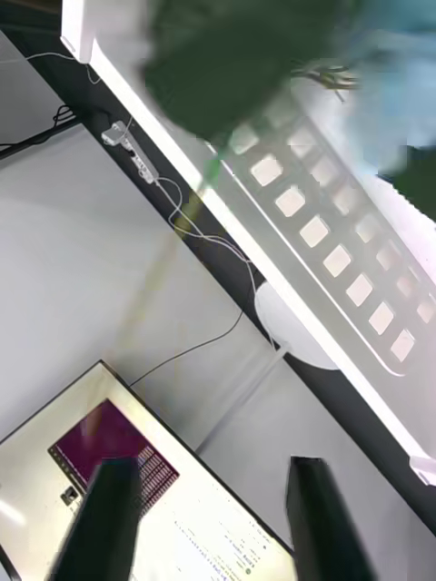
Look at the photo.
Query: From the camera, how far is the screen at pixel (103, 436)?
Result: Close to 136 centimeters.
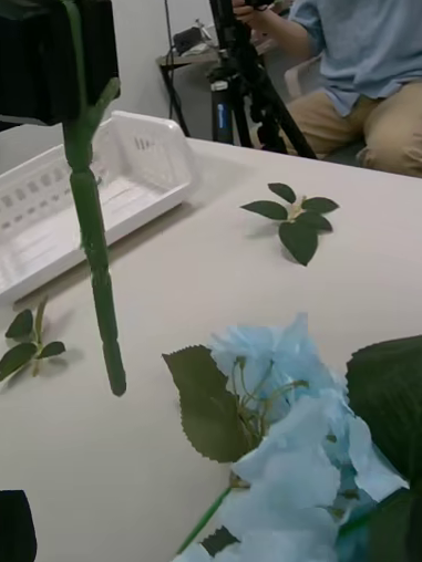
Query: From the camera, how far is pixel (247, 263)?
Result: Close to 51 centimeters.
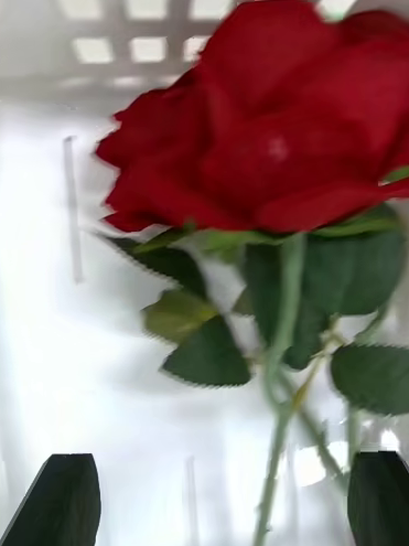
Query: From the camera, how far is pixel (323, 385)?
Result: Close to 25 centimeters.
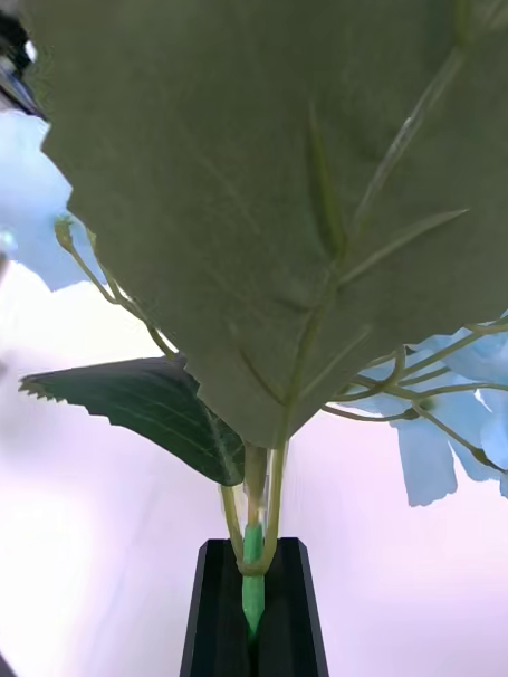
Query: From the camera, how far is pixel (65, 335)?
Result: Close to 58 centimeters.
